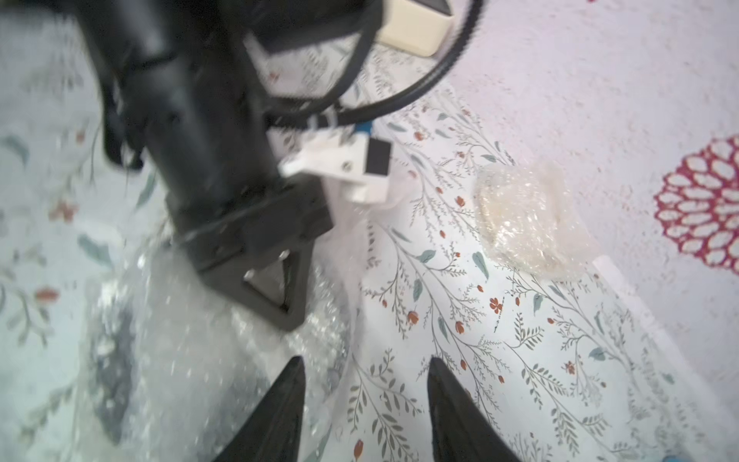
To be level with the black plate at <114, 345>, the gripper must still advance 49 millimetres.
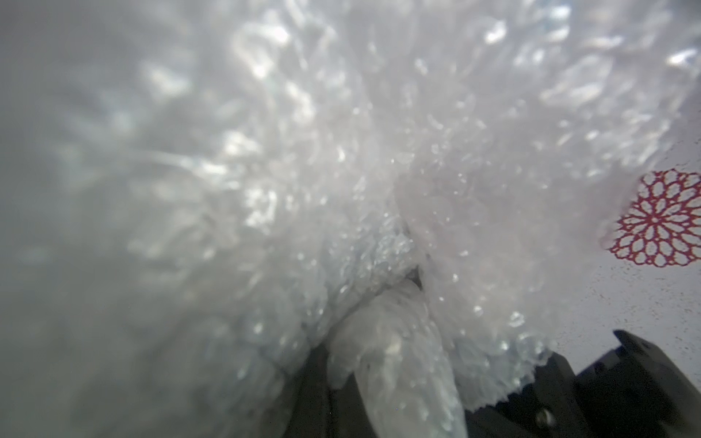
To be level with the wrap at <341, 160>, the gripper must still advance 5 millimetres.
